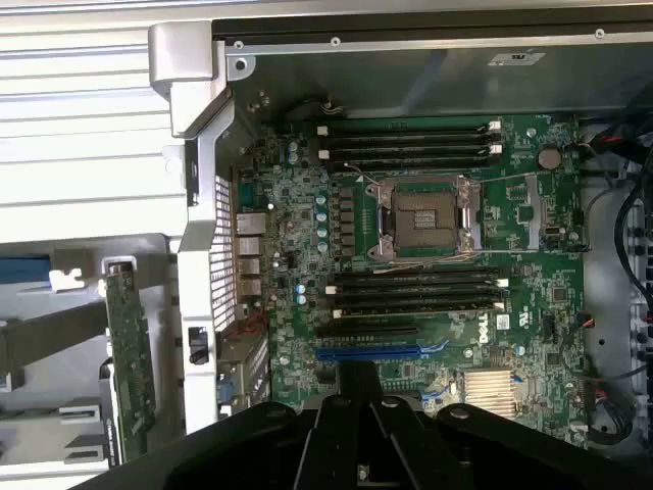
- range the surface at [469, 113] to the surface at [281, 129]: 165 mm
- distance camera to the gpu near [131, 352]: 319 mm
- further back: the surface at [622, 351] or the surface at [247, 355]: the surface at [622, 351]
